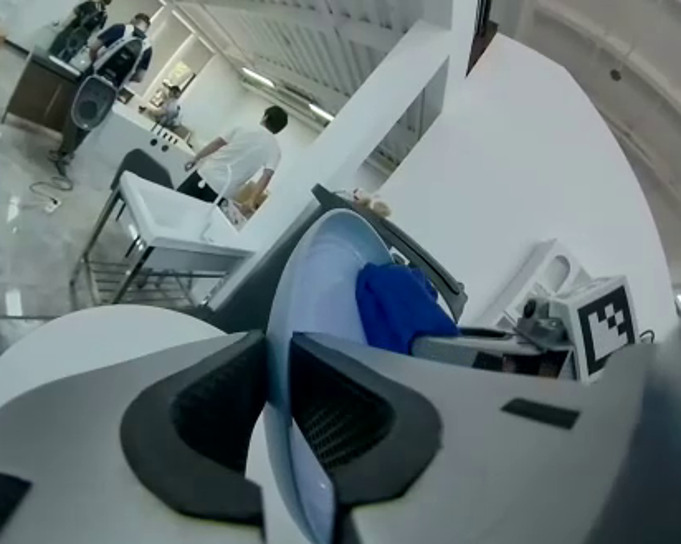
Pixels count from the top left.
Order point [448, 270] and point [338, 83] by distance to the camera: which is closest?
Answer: Point [448, 270]
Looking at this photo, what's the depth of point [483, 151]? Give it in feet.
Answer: 6.5ft
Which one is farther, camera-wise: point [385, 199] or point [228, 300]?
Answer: Point [385, 199]
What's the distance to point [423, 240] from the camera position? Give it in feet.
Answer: 6.9ft
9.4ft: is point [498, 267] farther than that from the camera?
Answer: No
